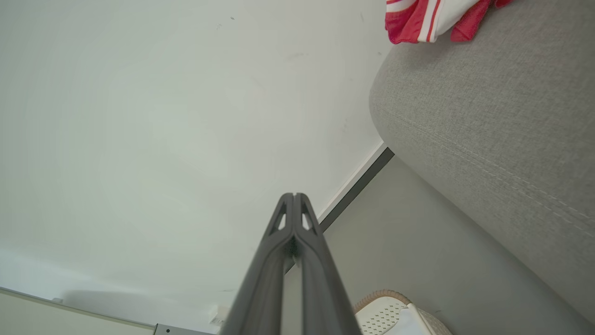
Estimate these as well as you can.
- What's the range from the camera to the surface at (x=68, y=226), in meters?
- 0.706 meters
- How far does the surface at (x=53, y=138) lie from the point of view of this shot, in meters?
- 0.575 meters
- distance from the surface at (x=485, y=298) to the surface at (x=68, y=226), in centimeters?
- 114.6 centimeters
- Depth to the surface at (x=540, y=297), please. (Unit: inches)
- 13.0 inches
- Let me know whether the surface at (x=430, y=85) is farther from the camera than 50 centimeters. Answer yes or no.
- No
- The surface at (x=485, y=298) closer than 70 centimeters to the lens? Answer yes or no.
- Yes
